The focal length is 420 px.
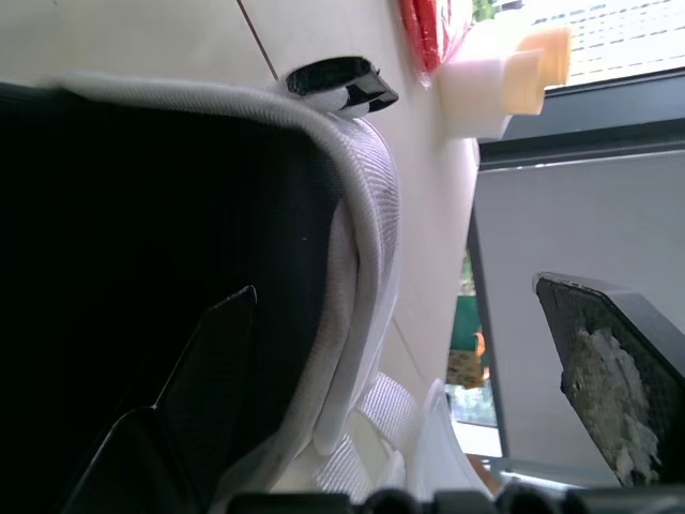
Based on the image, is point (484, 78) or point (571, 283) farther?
point (484, 78)

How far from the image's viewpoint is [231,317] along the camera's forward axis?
85mm

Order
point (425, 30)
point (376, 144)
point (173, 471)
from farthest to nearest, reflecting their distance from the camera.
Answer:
point (425, 30) → point (376, 144) → point (173, 471)

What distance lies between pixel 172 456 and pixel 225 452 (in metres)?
0.022

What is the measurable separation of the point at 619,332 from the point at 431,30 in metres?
0.363

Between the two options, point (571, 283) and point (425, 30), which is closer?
point (571, 283)

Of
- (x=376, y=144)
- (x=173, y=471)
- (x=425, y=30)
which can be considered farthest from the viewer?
(x=425, y=30)

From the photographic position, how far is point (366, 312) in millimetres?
87

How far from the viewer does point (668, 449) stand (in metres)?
0.060

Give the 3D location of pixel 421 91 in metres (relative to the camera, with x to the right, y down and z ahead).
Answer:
(0.071, -0.160, 0.388)

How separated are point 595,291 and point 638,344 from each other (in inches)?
0.50

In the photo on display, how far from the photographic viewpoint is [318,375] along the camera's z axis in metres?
0.089

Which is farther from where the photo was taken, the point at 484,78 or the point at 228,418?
the point at 484,78

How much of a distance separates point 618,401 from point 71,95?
0.109 metres

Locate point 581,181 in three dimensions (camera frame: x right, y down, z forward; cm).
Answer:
(47.7, -16.4, 83.5)

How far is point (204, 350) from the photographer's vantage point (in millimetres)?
72

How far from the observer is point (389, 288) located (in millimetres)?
90

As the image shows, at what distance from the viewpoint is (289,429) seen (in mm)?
98

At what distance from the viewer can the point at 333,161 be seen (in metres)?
0.075

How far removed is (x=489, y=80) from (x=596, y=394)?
44.8 cm

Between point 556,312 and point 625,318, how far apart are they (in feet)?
0.074

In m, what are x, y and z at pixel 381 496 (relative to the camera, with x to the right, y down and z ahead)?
(0.005, 0.030, 0.054)

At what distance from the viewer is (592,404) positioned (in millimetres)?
76
